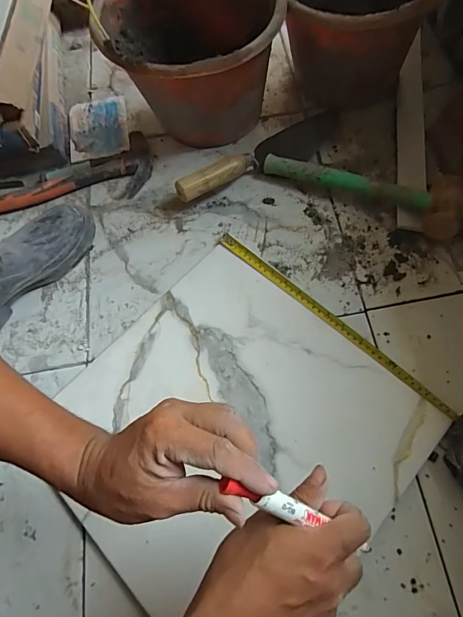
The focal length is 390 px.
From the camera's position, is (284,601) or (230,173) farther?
(230,173)

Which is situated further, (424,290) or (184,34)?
(184,34)

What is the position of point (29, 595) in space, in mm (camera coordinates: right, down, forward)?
(-228, 324, 486)

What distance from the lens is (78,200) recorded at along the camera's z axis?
0.686 meters

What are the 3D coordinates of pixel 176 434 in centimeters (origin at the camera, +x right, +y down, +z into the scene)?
(-3.4, 7.9, 25.7)

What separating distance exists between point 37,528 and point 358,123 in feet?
2.515

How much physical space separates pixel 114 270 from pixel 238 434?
0.426 m

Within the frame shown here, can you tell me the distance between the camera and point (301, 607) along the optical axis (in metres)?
0.264

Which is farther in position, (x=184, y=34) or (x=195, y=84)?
(x=184, y=34)

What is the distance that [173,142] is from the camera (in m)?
0.707

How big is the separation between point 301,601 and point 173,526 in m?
0.250

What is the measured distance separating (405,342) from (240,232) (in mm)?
295

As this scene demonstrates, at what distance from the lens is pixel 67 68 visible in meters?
0.820

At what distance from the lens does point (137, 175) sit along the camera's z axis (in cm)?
64.9

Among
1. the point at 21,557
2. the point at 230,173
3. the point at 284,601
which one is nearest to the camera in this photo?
the point at 284,601

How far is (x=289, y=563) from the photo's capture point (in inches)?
10.56

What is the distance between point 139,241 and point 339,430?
413 millimetres

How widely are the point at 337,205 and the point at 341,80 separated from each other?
0.216 metres

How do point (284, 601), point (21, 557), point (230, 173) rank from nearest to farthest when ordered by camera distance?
point (284, 601) < point (21, 557) < point (230, 173)

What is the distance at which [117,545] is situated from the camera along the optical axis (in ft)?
1.589

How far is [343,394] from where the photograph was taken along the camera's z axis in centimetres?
50.5

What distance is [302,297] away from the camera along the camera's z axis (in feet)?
1.814

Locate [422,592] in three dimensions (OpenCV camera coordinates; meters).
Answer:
(0.210, 0.308, 0.436)
